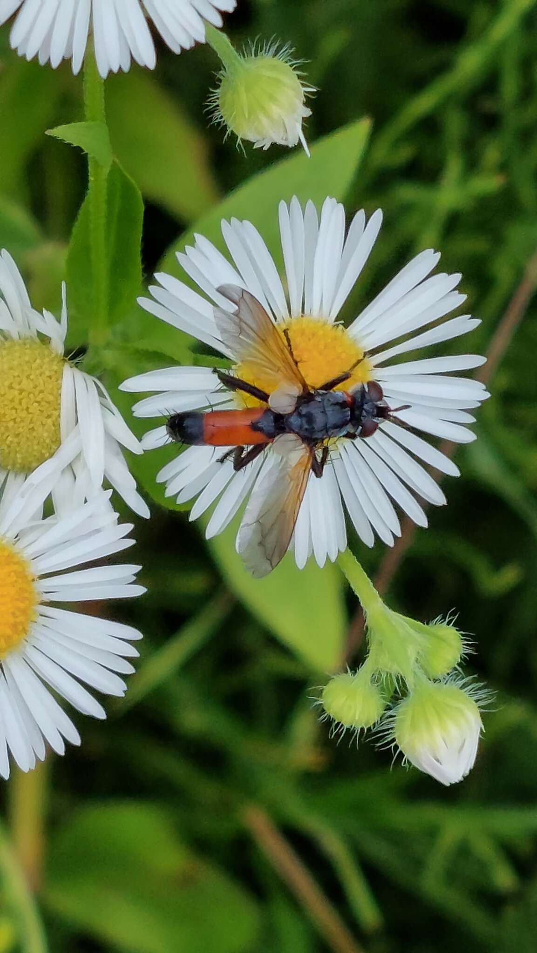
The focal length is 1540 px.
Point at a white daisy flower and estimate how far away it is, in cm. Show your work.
Pixel: (314, 364)
Edges: (251, 224), (368, 544)
Span in pixels = √((368 − 251)² + (544 − 224)²) = 341 px
True span ≈ 1.6 cm
Distance from the camera = focal length × true span / span in pixels = 1540 × 1.6 / 341 = 7.2 cm
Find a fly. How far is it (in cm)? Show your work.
Pixel: (275, 425)
Edges: (253, 296), (275, 565)
Span in pixels = √((275 − 253)² + (565 − 296)²) = 270 px
True span ≈ 1.2 cm
Distance from the camera = focal length × true span / span in pixels = 1540 × 1.2 / 270 = 6.8 cm
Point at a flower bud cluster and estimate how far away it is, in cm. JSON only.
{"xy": [412, 694], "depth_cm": 6.6}
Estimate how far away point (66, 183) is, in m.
0.092
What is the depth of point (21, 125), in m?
0.088
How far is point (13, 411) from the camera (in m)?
0.068
